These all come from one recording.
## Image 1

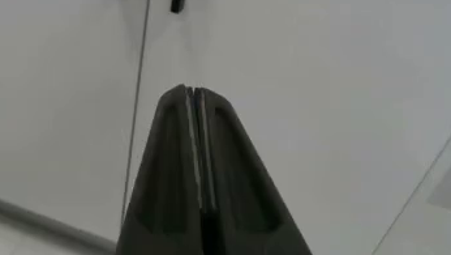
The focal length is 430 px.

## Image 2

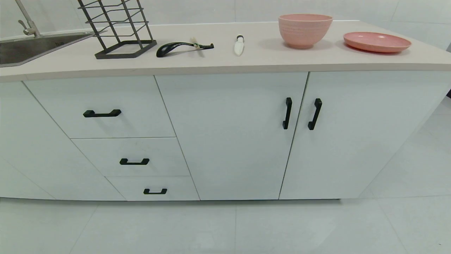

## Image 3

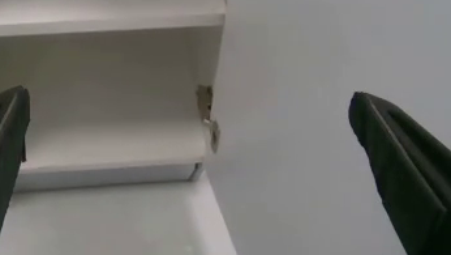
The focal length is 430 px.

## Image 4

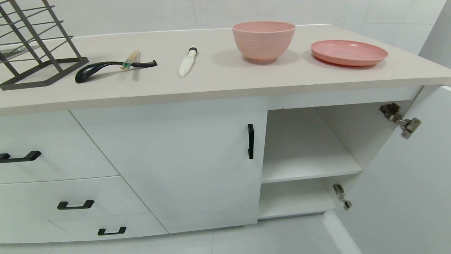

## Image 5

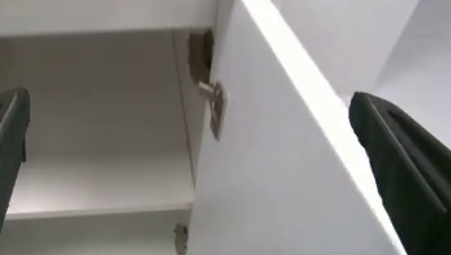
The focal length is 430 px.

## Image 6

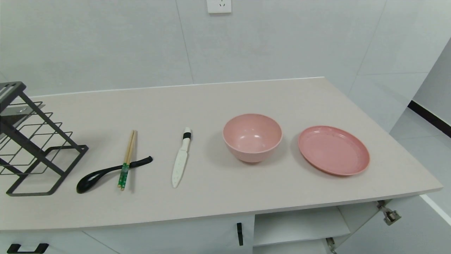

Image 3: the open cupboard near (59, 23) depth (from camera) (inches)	18.7
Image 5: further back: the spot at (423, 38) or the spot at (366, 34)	spot at (423, 38)
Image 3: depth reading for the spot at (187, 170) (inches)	31.0
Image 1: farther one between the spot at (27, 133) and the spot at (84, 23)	spot at (27, 133)
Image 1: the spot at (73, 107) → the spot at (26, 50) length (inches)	4.5
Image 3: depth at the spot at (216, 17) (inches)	20.4
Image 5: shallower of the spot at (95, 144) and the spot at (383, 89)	spot at (95, 144)
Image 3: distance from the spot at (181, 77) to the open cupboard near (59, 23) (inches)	13.3
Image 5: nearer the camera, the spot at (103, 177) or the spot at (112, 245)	spot at (103, 177)
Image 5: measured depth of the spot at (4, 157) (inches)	4.1
